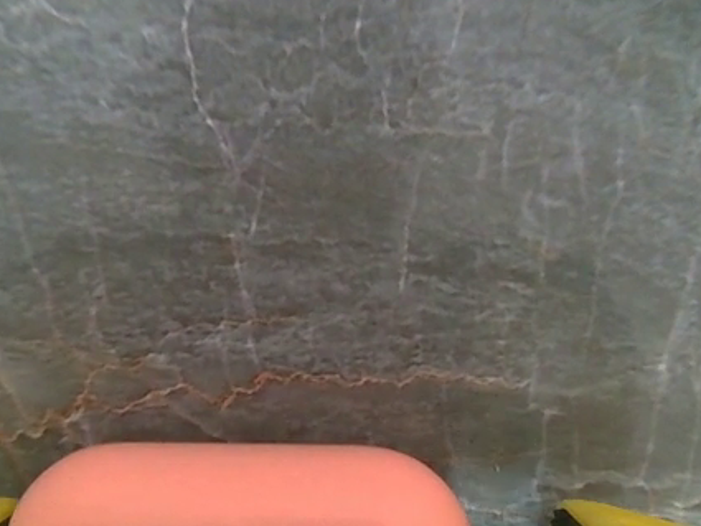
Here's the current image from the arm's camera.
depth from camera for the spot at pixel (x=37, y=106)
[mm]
74mm.
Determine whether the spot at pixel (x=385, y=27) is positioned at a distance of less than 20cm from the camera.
yes
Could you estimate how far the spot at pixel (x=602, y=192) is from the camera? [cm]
About 8.3cm.
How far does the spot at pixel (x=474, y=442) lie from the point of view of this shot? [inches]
3.6in from the camera.
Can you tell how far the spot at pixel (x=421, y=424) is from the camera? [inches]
Roughly 3.6in.
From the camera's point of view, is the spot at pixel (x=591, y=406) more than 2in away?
yes
